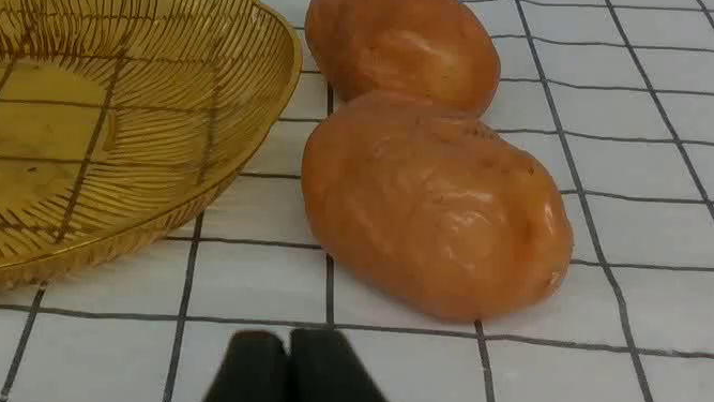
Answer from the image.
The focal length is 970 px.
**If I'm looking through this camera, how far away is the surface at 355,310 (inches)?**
Around 13.0 inches.

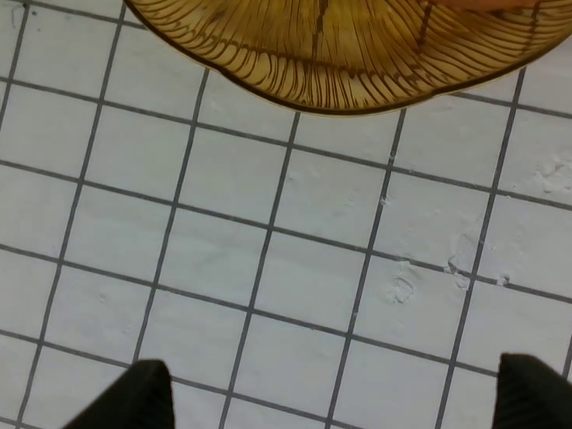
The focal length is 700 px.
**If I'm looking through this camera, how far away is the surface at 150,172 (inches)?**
Around 13.6 inches.

